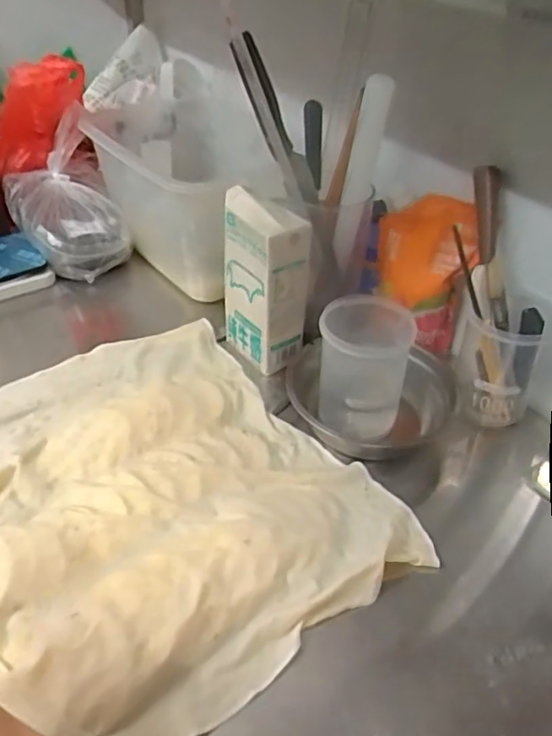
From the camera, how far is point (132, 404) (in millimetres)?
670

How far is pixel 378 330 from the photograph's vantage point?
648mm

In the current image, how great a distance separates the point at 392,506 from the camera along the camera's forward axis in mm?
594

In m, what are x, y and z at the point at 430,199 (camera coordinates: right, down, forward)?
(0.170, -0.186, 0.650)

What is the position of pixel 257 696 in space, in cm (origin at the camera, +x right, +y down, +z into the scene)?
(-1.5, 25.2, 45.0)

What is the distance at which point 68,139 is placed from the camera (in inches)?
36.81

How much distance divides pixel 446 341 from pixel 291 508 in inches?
14.01

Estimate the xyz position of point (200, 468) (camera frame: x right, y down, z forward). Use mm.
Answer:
(-77, 102, 600)

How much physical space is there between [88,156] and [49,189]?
188 mm

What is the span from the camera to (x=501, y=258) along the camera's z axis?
0.63 m

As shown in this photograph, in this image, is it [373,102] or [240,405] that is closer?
[373,102]

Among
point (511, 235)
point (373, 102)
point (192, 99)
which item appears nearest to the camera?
point (373, 102)

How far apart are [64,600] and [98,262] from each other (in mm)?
547

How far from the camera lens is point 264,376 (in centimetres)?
74.4

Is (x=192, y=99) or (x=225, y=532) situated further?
(x=192, y=99)

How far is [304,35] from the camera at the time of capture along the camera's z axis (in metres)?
0.59

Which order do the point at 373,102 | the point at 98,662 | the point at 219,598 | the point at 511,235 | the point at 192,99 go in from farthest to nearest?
the point at 192,99, the point at 511,235, the point at 373,102, the point at 219,598, the point at 98,662

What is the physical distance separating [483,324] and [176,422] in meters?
0.34

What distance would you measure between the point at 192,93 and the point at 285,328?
0.56 meters

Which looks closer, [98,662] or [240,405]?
[98,662]

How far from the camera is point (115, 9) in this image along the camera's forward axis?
119.0 centimetres

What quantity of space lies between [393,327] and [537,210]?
188 millimetres

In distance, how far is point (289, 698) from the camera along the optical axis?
0.45 m
